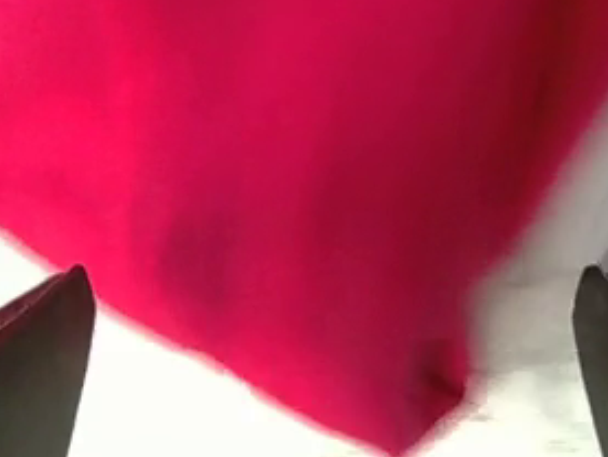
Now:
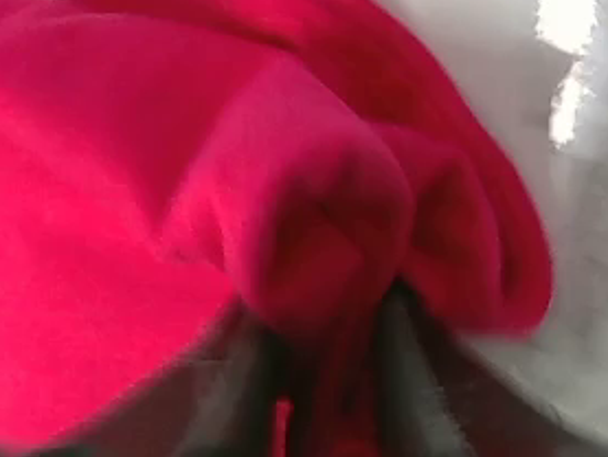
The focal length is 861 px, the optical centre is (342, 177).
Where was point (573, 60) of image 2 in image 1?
out of view
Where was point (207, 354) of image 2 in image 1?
on the gripper
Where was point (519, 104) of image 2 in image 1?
out of view
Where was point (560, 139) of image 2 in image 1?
out of view
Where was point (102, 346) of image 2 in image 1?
out of view
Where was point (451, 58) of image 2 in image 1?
out of view
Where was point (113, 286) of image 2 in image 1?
out of view
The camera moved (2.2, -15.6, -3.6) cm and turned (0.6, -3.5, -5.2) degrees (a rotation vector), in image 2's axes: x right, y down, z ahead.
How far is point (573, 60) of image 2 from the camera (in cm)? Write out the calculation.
Same point in image 1: out of view, so can't triangulate
Estimated depth ≈ 12.3 cm
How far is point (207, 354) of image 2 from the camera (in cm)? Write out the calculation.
Same point in image 1: it moves with the camera, so can't triangulate
Estimated depth ≈ 10.6 cm
